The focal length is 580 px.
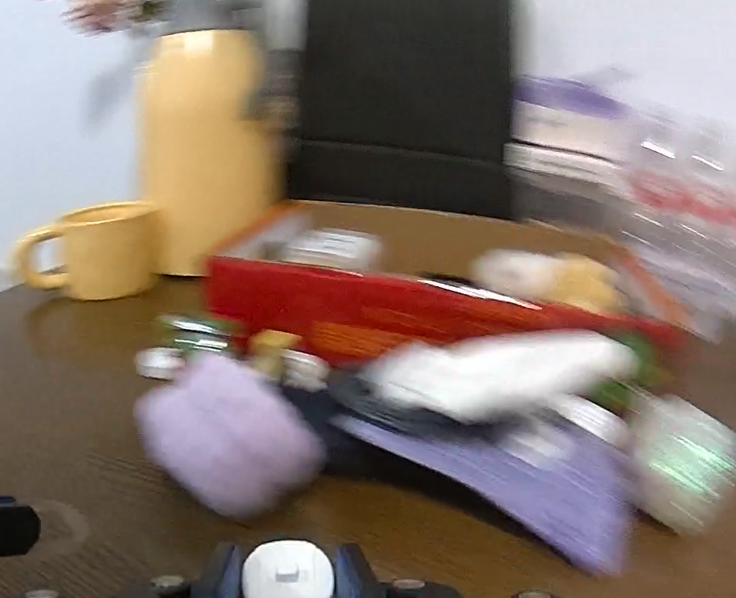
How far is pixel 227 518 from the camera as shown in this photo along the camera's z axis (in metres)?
0.244

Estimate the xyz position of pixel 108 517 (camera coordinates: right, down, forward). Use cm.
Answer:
(-12.0, 9.9, 23.6)

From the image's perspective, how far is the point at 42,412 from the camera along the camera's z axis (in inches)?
12.39

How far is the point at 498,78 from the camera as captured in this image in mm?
545

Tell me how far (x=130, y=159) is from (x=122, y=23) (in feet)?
1.024

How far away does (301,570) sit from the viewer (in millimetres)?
112

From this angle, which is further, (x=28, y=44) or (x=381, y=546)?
(x=28, y=44)

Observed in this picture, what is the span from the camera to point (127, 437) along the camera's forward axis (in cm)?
29.8

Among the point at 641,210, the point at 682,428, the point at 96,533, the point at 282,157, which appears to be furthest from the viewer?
the point at 282,157

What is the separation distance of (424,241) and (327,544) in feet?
1.223

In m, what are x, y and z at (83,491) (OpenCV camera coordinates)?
(-0.141, 0.092, 0.251)

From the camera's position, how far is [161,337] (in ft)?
1.383

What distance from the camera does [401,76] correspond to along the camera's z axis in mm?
585

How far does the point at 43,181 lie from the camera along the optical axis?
0.955 metres

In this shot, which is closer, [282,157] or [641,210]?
[641,210]

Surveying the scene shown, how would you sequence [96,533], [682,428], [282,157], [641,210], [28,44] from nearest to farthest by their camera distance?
[96,533] < [682,428] < [641,210] < [282,157] < [28,44]

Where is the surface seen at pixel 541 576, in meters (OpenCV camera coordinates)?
(0.078, 0.115, 0.222)

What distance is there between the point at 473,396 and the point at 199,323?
0.186 meters

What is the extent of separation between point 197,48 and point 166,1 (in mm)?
72

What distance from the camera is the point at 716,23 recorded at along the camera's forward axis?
0.521 metres

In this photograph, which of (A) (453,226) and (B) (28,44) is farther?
(B) (28,44)

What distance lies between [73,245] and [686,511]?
0.509 m

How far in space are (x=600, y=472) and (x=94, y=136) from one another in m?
0.914
